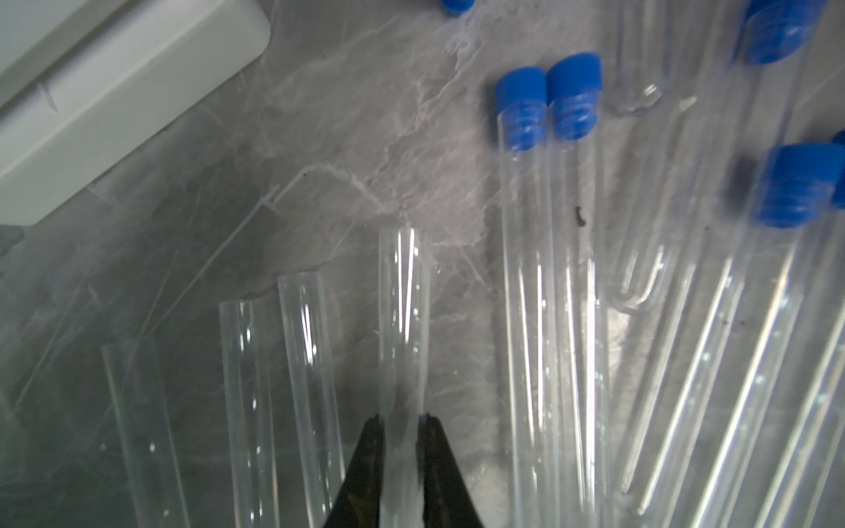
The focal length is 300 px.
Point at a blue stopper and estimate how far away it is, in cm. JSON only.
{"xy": [573, 78], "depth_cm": 9.0}
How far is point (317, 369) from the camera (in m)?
0.114
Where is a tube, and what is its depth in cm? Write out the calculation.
Position in the image: (300, 288)
Endpoints: (294, 402), (335, 397)
Size in pixels = sqrt((335 - 294)^2 + (402 - 397)^2) = 41 px
Real size: about 1.7 cm
Distance from the camera = focal length * real size / size in pixels = 300 * 1.7 / 41 = 12.4 cm
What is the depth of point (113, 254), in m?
0.126
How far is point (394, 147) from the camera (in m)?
0.110
